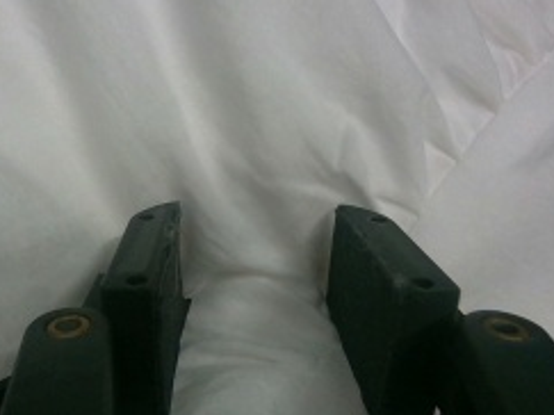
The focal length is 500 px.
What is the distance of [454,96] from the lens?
6.40 inches

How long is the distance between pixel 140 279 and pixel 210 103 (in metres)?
0.05

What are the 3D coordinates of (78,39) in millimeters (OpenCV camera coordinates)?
(-48, -41, 116)

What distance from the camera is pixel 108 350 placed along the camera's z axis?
0.07m

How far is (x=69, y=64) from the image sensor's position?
12.0 cm

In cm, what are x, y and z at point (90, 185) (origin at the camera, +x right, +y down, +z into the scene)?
(-4.3, -0.5, 10.8)

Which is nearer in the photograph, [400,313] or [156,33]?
[400,313]

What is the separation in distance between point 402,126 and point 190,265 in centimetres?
6.9

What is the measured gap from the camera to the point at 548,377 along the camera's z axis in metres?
0.07

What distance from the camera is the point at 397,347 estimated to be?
0.256ft

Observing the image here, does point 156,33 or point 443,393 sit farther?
point 156,33

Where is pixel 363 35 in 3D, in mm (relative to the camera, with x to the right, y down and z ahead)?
(21, -44, 132)

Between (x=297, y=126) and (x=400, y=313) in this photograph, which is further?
(x=297, y=126)

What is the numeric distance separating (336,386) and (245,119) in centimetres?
6.3

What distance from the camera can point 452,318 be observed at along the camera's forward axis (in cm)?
7.8

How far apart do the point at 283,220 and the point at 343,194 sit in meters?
0.02

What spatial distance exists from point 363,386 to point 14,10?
0.10 m

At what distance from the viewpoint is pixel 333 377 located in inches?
3.93

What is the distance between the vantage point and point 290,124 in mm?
122

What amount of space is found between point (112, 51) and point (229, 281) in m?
0.06

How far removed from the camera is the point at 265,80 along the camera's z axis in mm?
118
